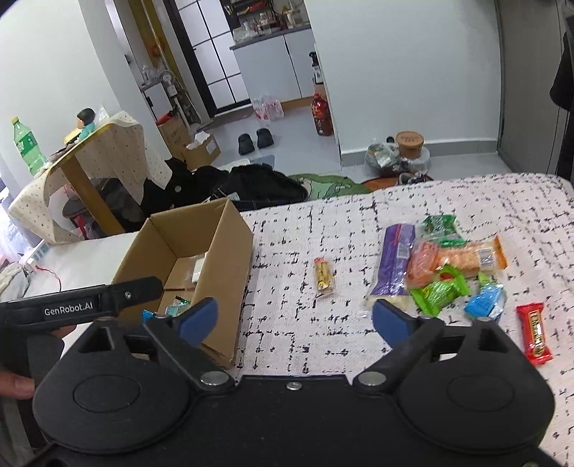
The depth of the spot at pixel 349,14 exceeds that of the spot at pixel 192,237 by 44.6 cm.
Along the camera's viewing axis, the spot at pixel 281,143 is 180.9 cm out.
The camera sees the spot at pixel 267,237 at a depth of 43.0 cm.
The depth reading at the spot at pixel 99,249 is 57.4 cm.
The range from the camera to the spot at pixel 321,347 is 27.4 cm.
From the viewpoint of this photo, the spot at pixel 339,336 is 27.7 cm away.
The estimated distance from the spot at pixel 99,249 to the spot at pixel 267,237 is 49.4 cm.
